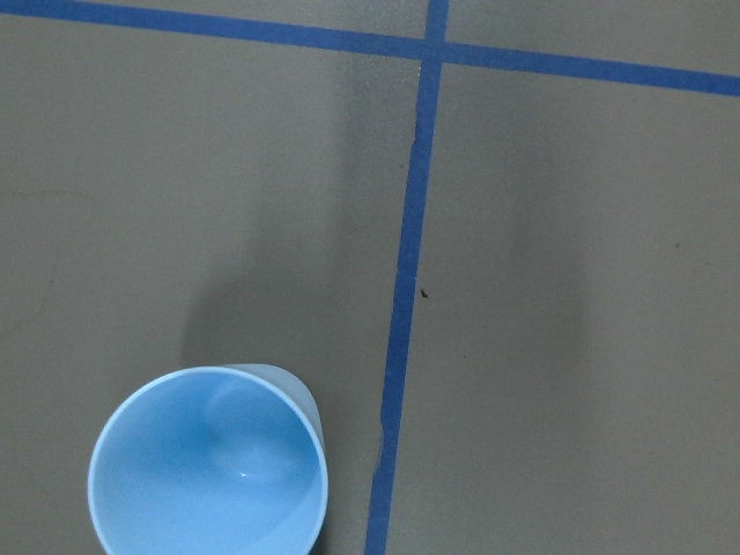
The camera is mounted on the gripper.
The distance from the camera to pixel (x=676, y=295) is 25.8 cm.
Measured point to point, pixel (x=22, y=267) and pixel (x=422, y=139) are 20.3 cm apart.
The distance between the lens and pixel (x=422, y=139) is 25.9 cm.
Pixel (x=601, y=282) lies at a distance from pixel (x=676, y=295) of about 3.7 cm.
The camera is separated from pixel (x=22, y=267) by 25.8 cm.
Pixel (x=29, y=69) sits 26.0 cm from the camera.
